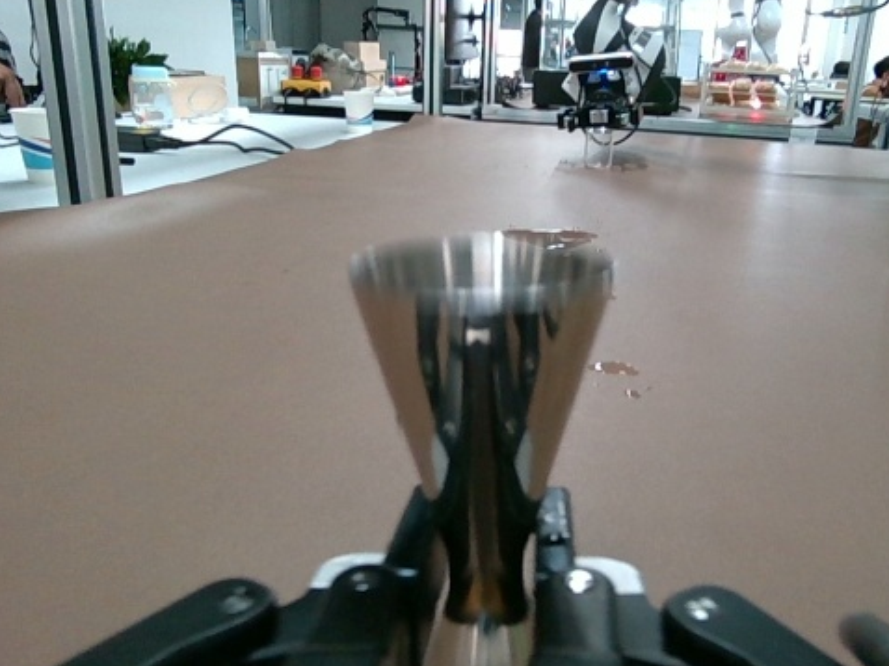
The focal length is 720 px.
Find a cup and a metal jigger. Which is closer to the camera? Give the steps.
Cup: at (30, 121), depth ≈ 83.8 cm
Metal jigger: at (480, 322), depth ≈ 10.4 cm
Compare the depths: 10.4 < 83.8
Closer to the camera: metal jigger
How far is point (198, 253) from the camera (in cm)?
57.2
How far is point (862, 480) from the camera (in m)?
0.306
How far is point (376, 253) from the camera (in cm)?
12.8
